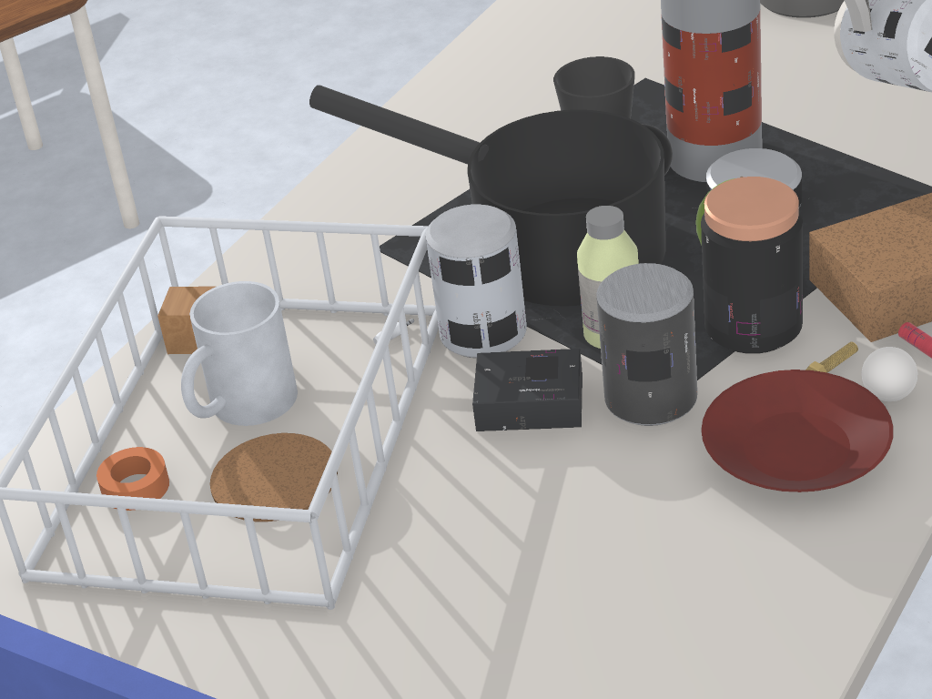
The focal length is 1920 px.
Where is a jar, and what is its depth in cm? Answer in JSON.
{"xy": [752, 265], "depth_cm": 150.7}
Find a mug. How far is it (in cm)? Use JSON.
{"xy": [241, 359], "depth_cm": 152.3}
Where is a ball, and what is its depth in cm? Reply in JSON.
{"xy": [889, 373], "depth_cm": 147.6}
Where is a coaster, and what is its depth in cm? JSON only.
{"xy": [271, 472], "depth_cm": 150.8}
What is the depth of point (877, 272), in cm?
155.3
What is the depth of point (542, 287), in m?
1.64
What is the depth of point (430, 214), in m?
1.78
